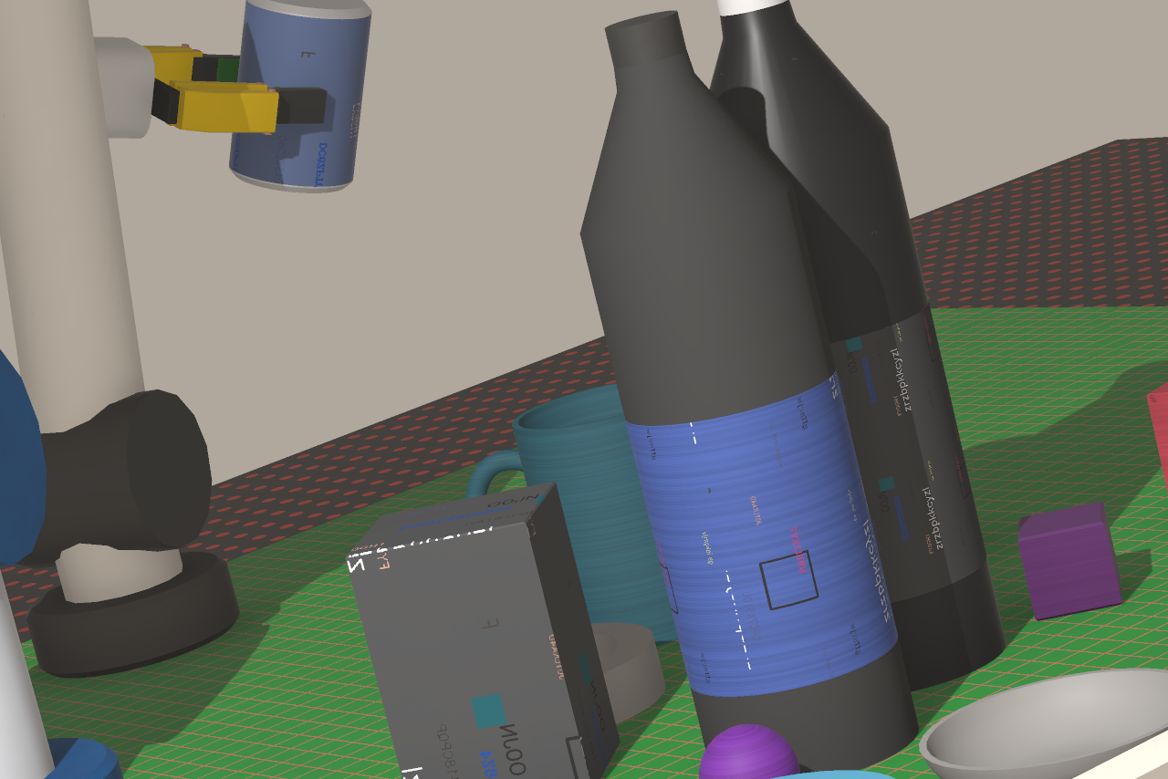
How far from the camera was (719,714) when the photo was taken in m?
1.636

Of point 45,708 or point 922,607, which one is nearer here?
point 922,607

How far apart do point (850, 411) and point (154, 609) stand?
0.530 m

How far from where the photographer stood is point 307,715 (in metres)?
1.921

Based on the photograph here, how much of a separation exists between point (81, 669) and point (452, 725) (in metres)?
0.463

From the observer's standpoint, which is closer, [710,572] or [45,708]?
[710,572]

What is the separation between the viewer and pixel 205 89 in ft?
7.506

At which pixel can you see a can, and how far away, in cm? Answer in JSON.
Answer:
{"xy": [306, 60], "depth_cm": 234.0}

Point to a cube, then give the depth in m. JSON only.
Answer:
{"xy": [1069, 561], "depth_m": 1.769}

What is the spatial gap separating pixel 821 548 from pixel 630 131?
0.601 ft

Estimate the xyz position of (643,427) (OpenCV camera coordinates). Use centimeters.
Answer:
(2.4, 1.5, 161.6)

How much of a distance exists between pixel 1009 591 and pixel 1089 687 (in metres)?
0.251

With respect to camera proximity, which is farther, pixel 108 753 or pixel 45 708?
pixel 45 708

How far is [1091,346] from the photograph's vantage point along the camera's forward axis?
231.1 centimetres

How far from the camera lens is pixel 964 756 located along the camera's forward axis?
1567 millimetres

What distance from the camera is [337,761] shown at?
1829 mm

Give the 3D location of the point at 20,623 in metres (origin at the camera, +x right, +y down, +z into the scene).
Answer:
(-0.854, 0.355, 6.118)

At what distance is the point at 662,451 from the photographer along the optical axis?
5.288 ft

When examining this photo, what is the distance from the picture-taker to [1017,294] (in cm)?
676.6
